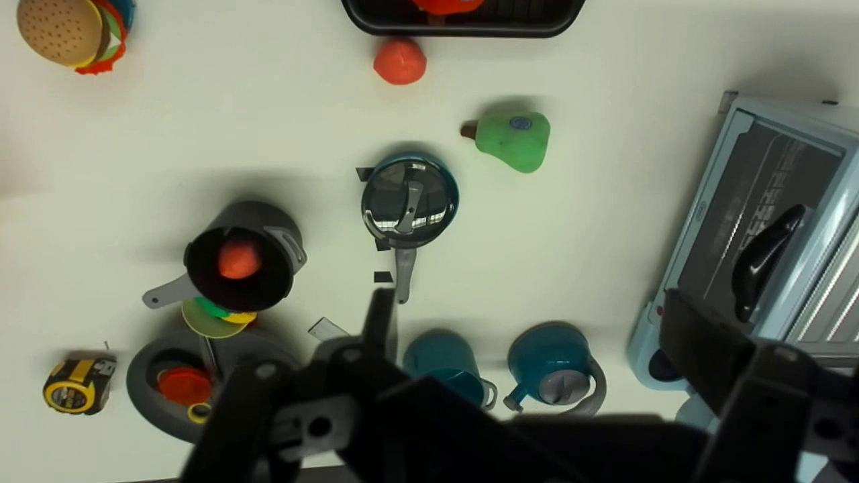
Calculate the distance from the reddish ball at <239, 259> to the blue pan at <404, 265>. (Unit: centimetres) roughly 19.9 cm
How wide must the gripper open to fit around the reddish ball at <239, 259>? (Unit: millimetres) roughly 48 mm
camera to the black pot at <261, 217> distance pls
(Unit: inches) roughly 21.6 in
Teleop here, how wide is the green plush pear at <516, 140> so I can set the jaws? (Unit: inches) roughly 2.1 in
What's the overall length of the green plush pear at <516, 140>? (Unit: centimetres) roughly 7.8 cm
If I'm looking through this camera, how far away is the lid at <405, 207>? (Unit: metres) roughly 0.588 m
